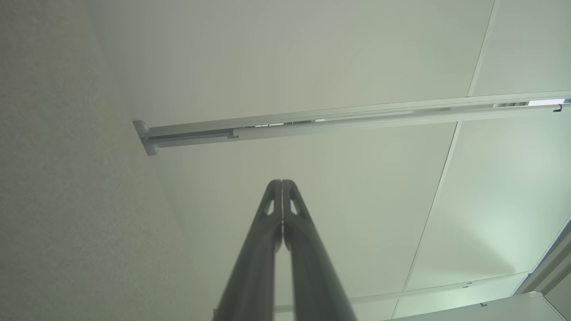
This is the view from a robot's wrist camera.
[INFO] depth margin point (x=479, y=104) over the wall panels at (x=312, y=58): 100 millimeters
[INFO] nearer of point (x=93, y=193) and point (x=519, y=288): Point (x=93, y=193)
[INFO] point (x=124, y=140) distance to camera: 340 millimeters
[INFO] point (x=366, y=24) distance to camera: 565 millimeters
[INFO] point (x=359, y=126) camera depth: 701 millimeters
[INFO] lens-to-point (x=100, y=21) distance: 512 millimeters
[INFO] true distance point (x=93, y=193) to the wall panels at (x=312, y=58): 566 millimeters
